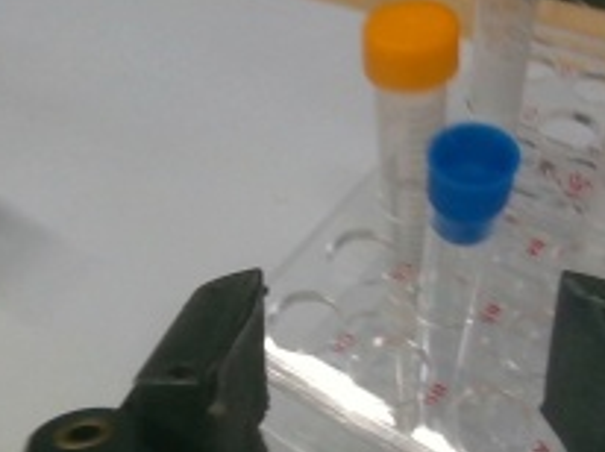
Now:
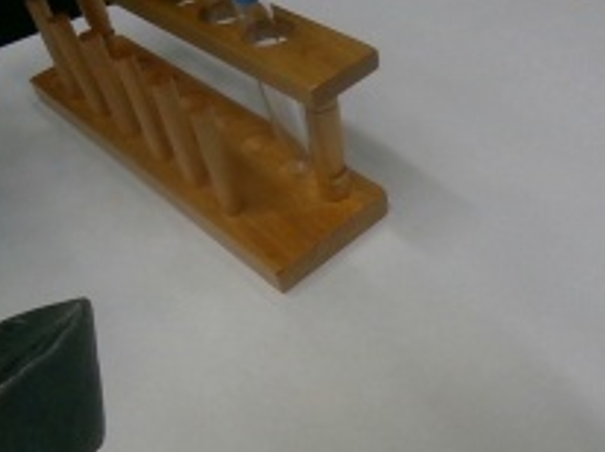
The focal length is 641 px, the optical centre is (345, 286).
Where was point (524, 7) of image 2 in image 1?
[144, 6]
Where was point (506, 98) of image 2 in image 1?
[110, 108]
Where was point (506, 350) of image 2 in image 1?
[65, 393]
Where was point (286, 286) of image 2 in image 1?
out of view
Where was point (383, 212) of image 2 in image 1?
out of view
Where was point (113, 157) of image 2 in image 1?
out of view
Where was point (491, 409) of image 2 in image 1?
out of view
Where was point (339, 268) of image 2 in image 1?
out of view
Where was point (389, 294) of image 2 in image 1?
out of view
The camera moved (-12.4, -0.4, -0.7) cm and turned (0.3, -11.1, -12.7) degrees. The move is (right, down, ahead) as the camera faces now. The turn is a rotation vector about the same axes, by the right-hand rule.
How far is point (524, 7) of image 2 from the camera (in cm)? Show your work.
Same point in image 1: (144, 6)
Lens distortion: small
With the camera's turn undone = (144, 6) rotated by (-0.3, 11.1, 12.7) degrees = (336, -4)
Parallax in x = 336 - 524 = -188 px
Pixels from centre = 336 - 345 = -9 px
Depth = (focal length * move right - pixels from centre * move ahead) / parallax = (641 * (-12.4) - (-9) * (-0.7)) / (-188) = (-7948.4 - 6.3) / (-188) = -7954.7 / (-188) = 42.3 cm
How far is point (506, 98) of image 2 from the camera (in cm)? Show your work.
Same point in image 1: (110, 108)
Lens distortion: small
With the camera's turn undone = (110, 108) rotated by (-0.3, 11.1, 12.7) degrees = (284, 87)
Parallax in x = 284 - 506 = -222 px
Pixels from centre = 284 - 345 = -61 px
Depth = (focal length * move right - pixels from centre * move ahead) / parallax = (641 * (-12.4) - (-61) * (-0.7)) / (-222) = (-7948.4 - 42.7) / (-222) = -7991.1 / (-222) = 36.0 cm
